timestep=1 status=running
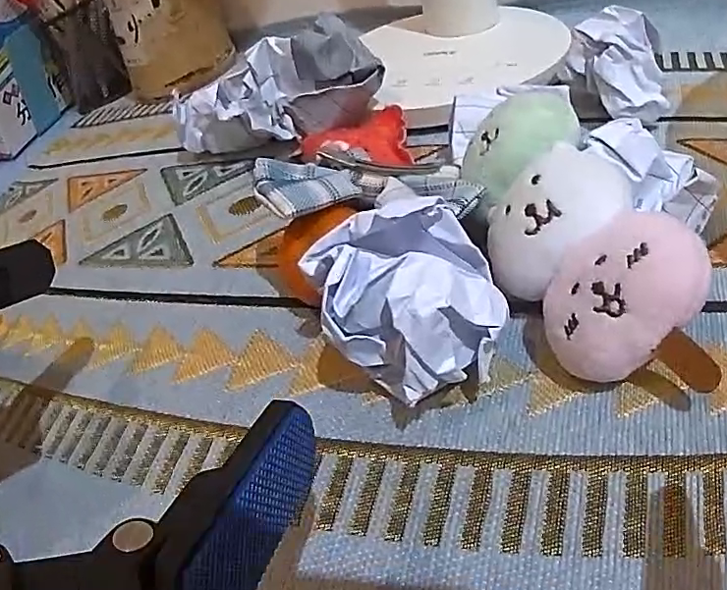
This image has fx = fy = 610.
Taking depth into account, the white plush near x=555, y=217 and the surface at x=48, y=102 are 52.7 centimetres apart.
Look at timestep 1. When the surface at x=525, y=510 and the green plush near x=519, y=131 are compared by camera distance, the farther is the green plush near x=519, y=131.
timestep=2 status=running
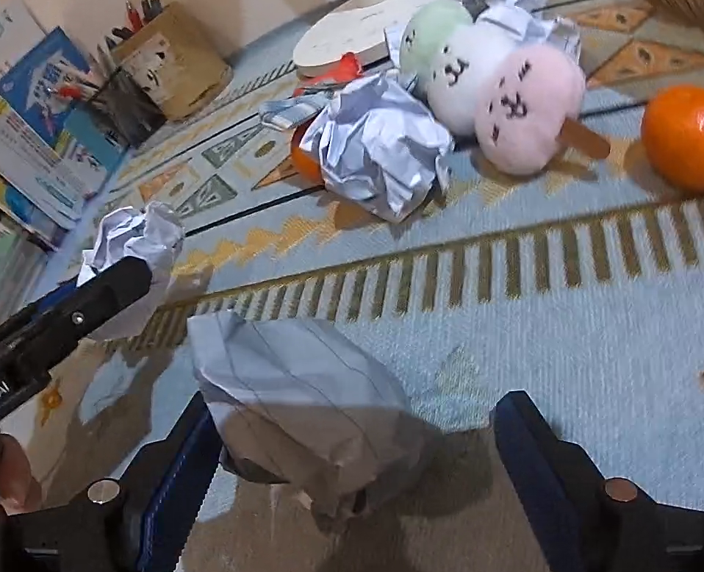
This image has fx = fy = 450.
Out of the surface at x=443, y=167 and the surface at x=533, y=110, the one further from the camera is the surface at x=443, y=167.
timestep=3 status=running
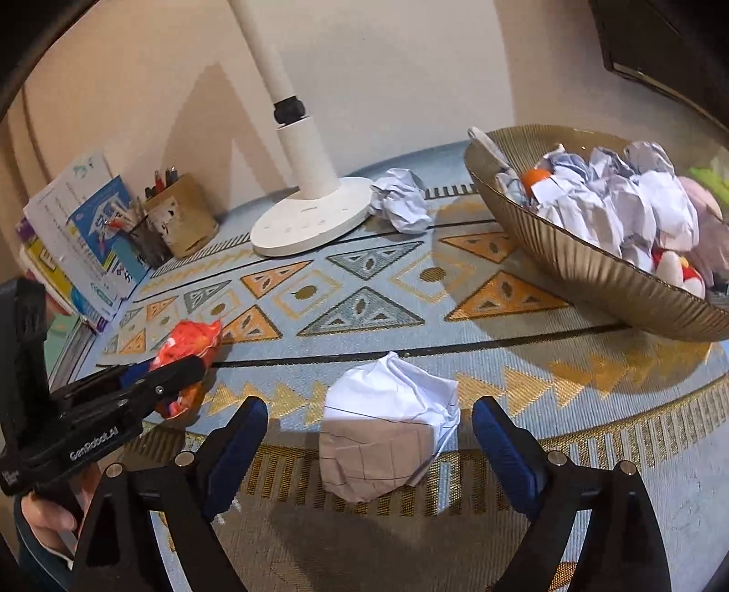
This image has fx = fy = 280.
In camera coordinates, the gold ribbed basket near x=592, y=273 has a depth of 9.0 centimetres.
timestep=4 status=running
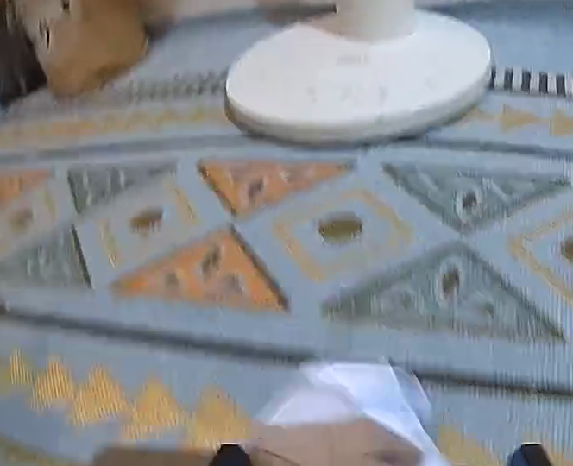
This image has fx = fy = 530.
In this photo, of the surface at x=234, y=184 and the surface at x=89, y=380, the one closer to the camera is the surface at x=89, y=380.
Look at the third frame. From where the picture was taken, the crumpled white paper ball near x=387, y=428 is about 11.3 centimetres away.
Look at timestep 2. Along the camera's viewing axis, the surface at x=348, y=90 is 17.2 centimetres out.
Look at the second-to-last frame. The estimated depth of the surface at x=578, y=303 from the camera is 14.3 centimetres.
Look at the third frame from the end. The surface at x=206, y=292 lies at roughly 24.3 centimetres from the camera.
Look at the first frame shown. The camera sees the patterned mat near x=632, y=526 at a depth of 13.8 centimetres.
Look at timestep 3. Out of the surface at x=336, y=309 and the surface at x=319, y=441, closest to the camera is the surface at x=319, y=441.
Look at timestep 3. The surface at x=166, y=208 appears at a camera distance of 31.6 centimetres.
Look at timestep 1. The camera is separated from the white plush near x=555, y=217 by 17.4 centimetres.
